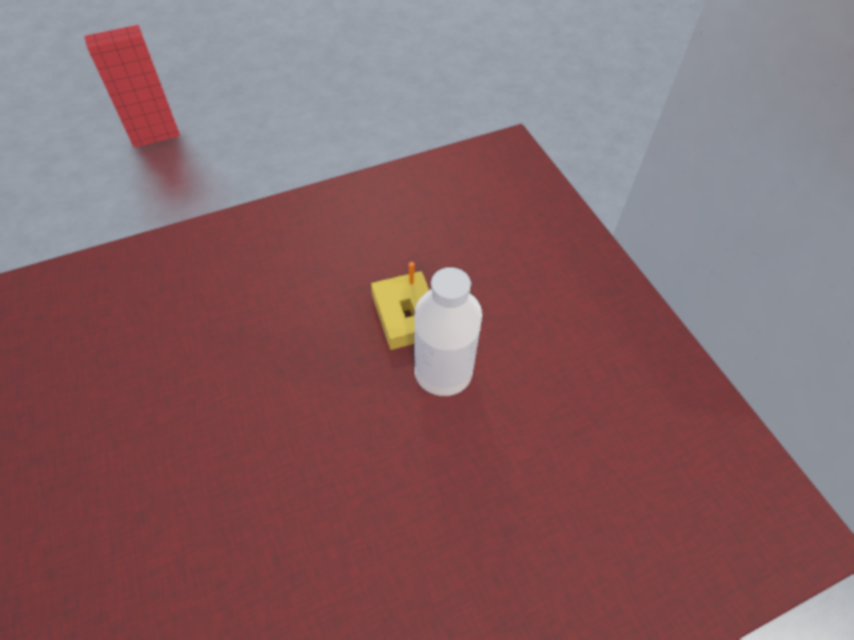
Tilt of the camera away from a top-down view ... 34 deg
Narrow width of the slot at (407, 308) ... 12 mm
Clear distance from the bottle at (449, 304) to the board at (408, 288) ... 9 mm
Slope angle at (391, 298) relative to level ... 1 deg
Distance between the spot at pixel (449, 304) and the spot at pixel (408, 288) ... 149 mm
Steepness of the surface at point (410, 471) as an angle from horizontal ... 0 deg
